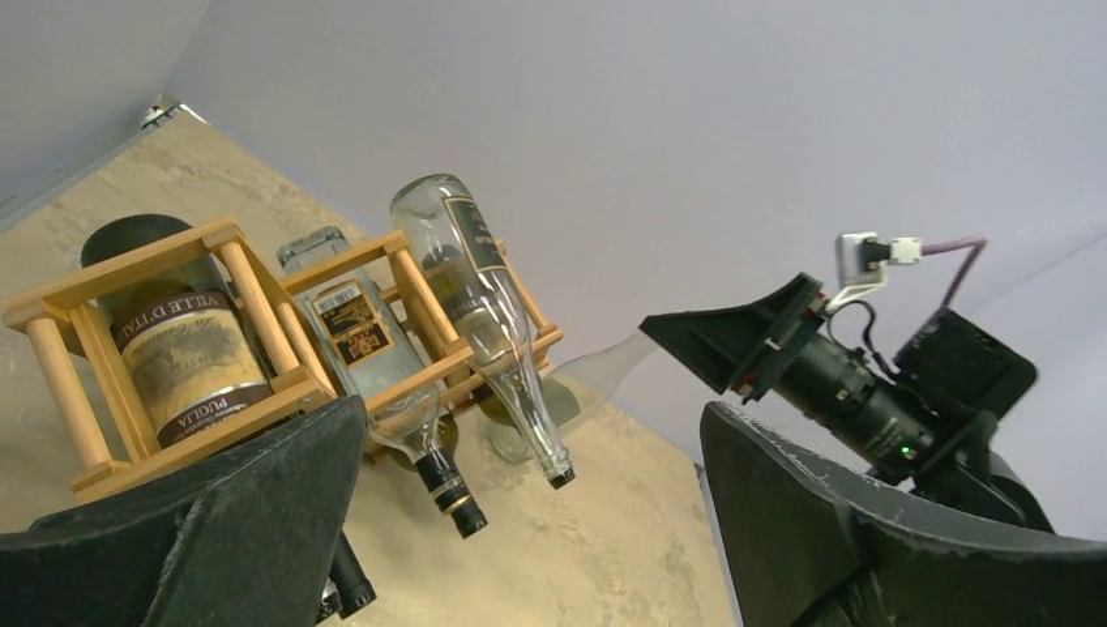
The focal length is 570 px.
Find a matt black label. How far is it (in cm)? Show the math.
Location: (478, 241)
Edge pixels: (458, 197), (490, 269)
Apparent size = √((490 − 458)² + (269 − 197)²) = 79 px
Physical size ≈ 7.6 cm
Depth = focal length × physical size / apparent size = 570 × 7.6 / 79 = 54.8 cm
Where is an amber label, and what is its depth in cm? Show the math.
Location: (359, 338)
Edge pixels: (327, 335), (375, 310)
Apparent size = √((375 − 327)² + (335 − 310)²) = 54 px
Physical size ≈ 4.5 cm
Depth = focal length × physical size / apparent size = 570 × 4.5 / 54 = 47.5 cm
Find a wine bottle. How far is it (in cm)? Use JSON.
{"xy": [189, 359], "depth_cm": 34.4}
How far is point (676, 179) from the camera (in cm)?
85.4
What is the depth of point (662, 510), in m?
1.018
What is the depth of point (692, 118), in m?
0.799
